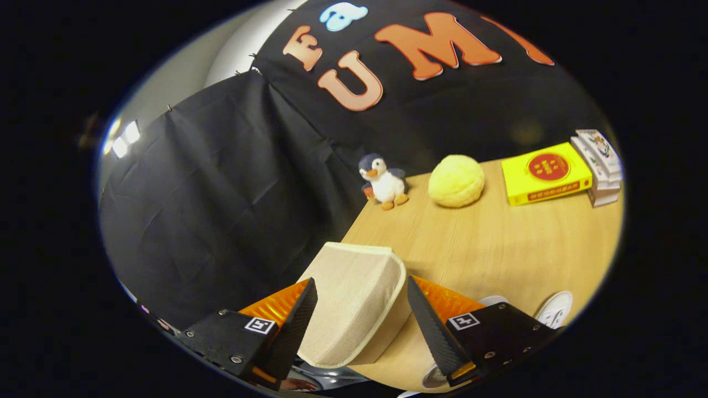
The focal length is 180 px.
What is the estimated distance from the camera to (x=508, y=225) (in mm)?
313

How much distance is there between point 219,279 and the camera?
0.600 meters

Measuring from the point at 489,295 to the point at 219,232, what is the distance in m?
0.985

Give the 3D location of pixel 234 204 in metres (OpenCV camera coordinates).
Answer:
(-0.594, -0.010, 0.717)

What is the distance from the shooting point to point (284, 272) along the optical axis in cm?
82.3

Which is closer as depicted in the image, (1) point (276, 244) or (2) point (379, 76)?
(2) point (379, 76)

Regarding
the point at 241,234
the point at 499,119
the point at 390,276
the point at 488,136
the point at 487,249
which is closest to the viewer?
the point at 390,276

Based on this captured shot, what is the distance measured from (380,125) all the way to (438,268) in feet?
2.247

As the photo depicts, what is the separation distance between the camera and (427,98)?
0.510 meters

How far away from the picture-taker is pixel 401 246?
0.488m

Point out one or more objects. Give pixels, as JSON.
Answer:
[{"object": "shoes", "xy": [556, 310]}]

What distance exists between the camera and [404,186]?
630mm

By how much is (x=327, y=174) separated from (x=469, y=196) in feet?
2.528

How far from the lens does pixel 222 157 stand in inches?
26.86

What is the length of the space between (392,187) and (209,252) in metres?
0.865

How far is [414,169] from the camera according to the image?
828 mm

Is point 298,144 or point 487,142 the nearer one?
point 487,142

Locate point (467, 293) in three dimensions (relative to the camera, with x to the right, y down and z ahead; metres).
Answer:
(0.212, 0.199, 0.272)
